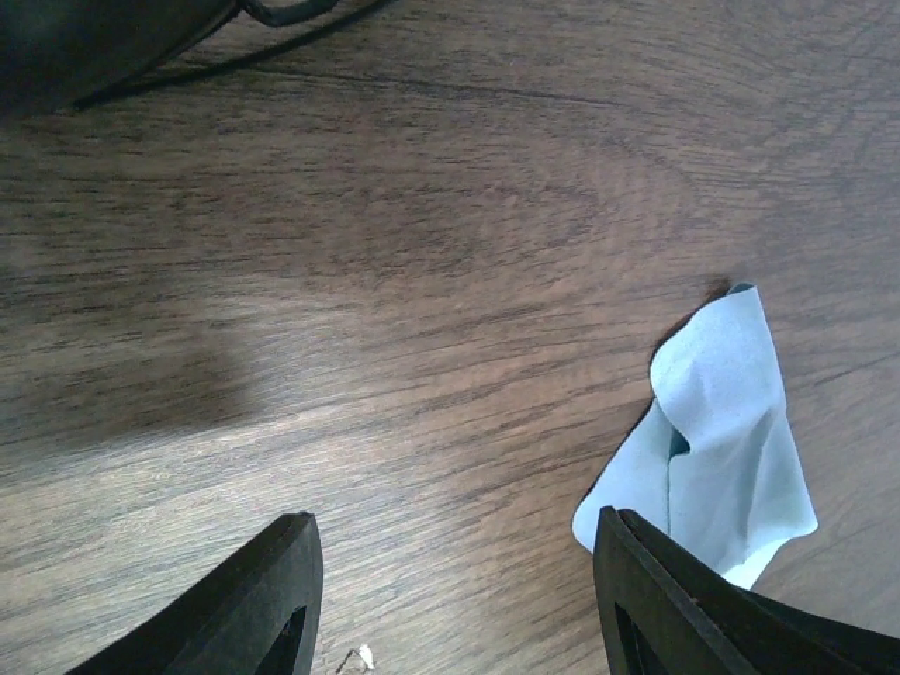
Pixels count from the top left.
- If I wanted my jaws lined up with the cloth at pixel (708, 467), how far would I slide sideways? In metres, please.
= 0.088 right
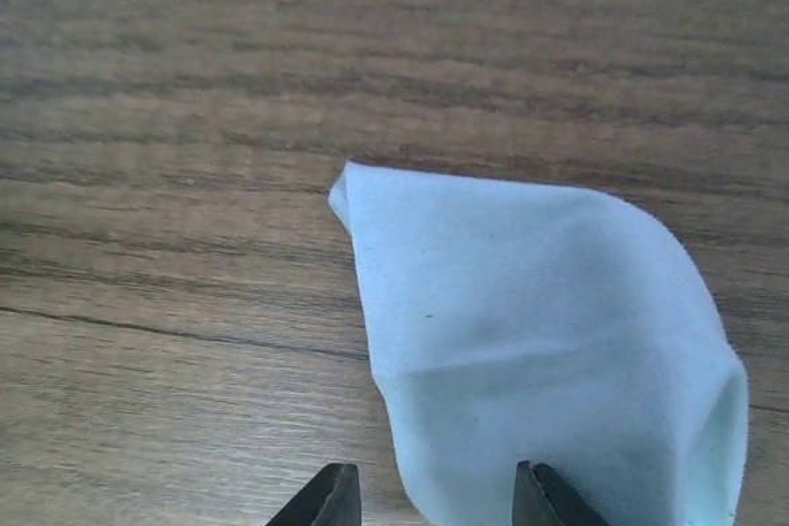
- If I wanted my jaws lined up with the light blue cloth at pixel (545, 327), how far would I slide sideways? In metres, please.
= 0.021 right
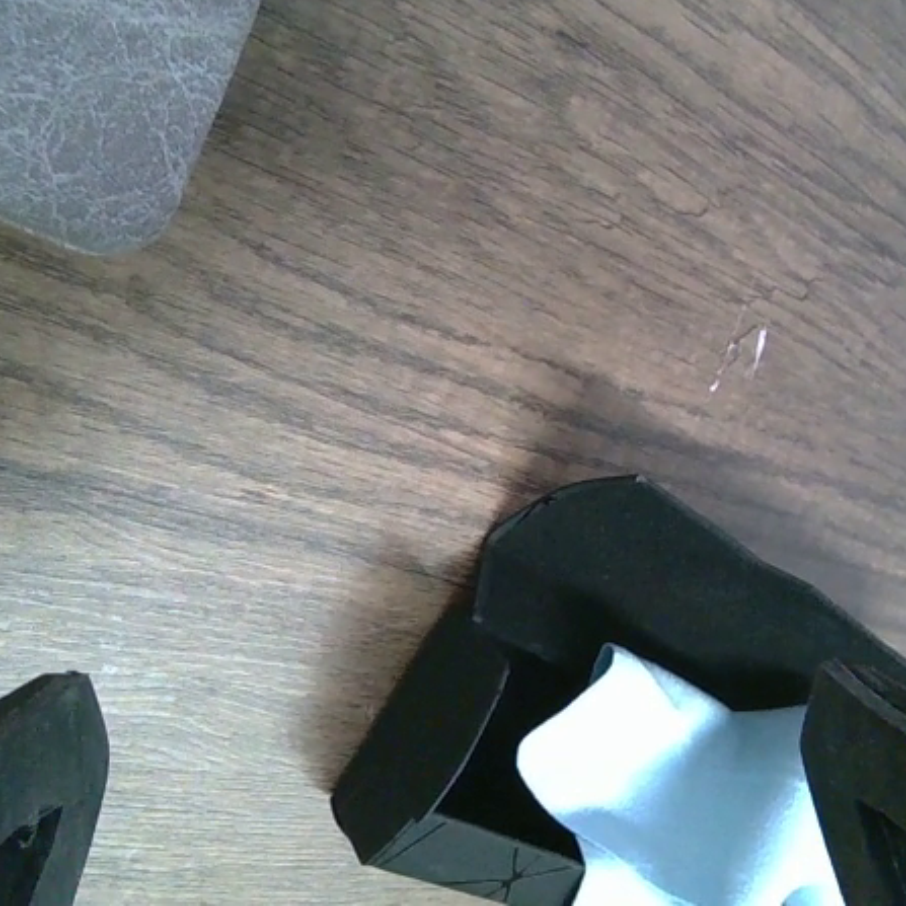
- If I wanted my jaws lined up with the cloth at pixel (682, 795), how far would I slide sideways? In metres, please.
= 0.055 right
